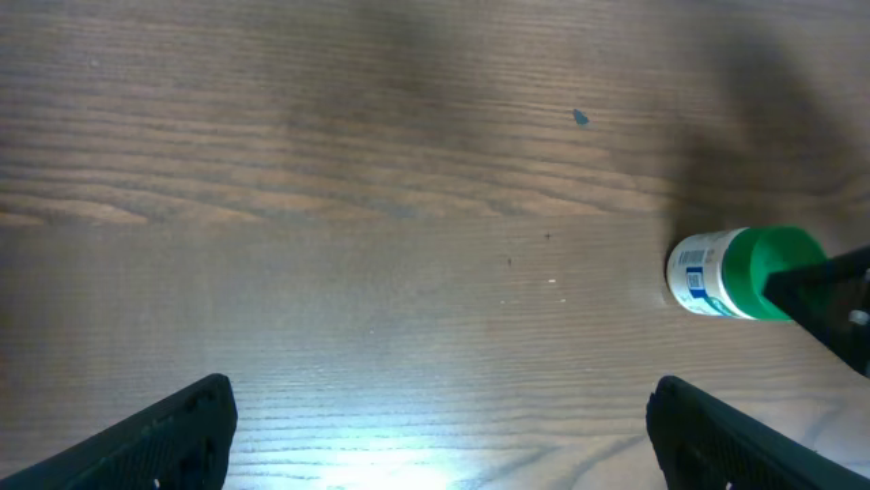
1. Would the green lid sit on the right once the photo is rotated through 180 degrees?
No.
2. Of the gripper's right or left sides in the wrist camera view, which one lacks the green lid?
Left.
